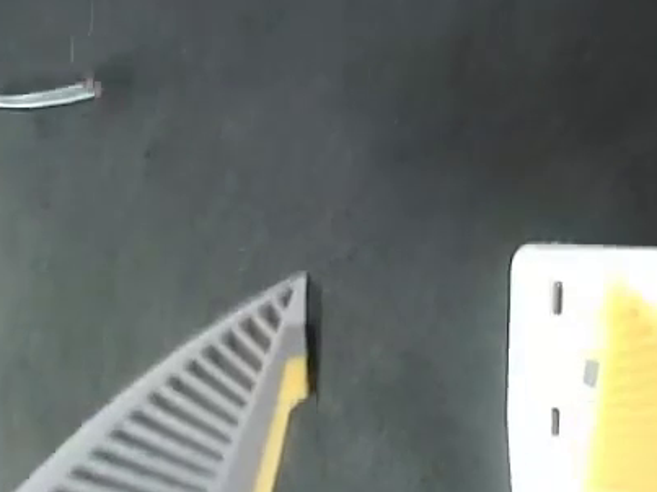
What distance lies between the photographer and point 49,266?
21.9 centimetres

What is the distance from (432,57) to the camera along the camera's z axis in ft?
0.521

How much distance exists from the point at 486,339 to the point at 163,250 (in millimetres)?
90

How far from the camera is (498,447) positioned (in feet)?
0.496

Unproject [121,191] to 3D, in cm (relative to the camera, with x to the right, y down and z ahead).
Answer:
(-5.7, -1.5, 20.5)

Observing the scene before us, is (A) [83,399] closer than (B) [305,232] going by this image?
No

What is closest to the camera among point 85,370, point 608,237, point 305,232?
point 608,237

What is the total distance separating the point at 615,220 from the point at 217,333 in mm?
78

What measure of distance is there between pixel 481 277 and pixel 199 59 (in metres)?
0.095

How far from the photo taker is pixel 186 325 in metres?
0.193

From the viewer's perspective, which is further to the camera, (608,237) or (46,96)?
(46,96)

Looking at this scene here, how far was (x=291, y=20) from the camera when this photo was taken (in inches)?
7.01

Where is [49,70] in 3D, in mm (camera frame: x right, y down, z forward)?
(-83, -52, 221)

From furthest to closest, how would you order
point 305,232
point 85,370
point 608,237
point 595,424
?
point 85,370 → point 305,232 → point 608,237 → point 595,424

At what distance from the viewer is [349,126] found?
169mm

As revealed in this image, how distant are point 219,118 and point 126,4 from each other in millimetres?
49

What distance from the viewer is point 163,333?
19.7 cm

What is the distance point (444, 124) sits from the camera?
15.7 cm

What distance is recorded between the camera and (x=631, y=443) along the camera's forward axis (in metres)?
0.089

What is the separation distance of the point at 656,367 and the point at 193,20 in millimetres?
145

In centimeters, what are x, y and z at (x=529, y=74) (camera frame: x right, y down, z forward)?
(4.1, -3.5, 14.7)

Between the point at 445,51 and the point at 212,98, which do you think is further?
the point at 212,98
